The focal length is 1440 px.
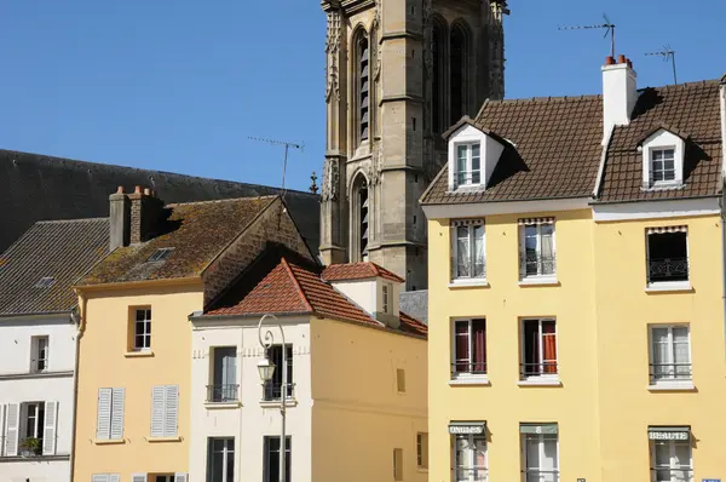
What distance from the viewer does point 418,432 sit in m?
42.6

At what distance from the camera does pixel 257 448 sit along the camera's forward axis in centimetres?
3797

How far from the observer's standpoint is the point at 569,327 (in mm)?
33188

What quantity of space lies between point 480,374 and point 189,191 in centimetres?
4169

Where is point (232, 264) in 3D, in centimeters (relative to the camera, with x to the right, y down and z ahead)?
(-369, 67, 4091)

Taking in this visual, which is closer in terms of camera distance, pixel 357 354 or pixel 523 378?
pixel 523 378

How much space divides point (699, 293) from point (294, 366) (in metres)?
11.3

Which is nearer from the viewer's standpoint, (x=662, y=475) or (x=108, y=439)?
(x=662, y=475)

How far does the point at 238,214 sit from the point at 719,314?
16.3m

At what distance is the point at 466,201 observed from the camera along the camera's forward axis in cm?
3444

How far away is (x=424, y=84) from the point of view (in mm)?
77562

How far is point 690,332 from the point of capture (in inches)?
1253

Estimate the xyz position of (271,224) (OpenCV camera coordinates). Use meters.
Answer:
(-2.73, -0.49, 43.12)

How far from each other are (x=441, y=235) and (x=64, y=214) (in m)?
34.4

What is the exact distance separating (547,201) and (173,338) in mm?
12015

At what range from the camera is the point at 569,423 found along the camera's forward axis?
32.7 meters

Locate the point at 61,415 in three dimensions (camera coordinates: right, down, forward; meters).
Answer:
(-8.74, 5.06, 41.78)

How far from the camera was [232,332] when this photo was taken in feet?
128

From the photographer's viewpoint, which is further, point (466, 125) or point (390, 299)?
point (390, 299)

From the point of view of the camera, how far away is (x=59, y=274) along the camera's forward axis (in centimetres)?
4491

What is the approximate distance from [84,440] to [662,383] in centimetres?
1735
